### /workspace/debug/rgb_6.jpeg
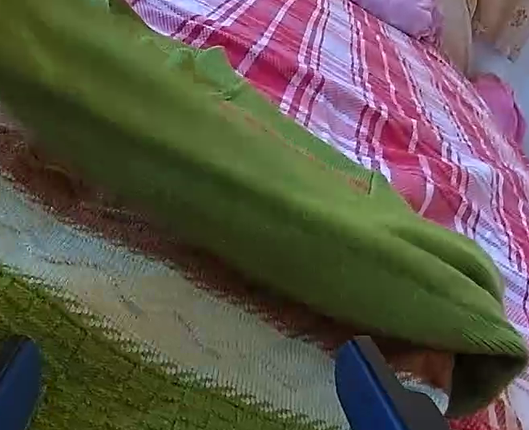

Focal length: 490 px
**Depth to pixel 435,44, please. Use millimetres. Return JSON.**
{"result_mm": 1338}

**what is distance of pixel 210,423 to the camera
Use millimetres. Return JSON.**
{"result_mm": 130}

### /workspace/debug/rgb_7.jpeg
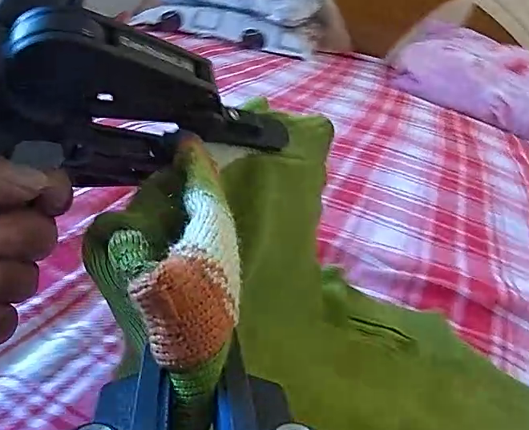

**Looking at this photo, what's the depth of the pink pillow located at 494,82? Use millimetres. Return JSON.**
{"result_mm": 1207}

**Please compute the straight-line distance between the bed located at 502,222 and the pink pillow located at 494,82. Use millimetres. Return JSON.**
{"result_mm": 766}

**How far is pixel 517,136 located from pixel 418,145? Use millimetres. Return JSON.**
{"result_mm": 518}

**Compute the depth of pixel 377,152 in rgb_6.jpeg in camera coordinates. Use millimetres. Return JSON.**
{"result_mm": 400}

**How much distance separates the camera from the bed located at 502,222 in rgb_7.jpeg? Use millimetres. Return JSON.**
{"result_mm": 609}

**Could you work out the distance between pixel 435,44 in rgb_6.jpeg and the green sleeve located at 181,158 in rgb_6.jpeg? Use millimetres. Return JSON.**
{"result_mm": 1379}

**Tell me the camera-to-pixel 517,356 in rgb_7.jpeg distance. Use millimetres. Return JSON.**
{"result_mm": 370}

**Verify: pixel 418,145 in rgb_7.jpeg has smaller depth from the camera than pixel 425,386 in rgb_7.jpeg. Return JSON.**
{"result": false}

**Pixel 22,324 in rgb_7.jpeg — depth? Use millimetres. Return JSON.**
{"result_mm": 299}

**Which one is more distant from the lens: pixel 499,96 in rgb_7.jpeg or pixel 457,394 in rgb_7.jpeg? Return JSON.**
{"result": "pixel 499,96 in rgb_7.jpeg"}

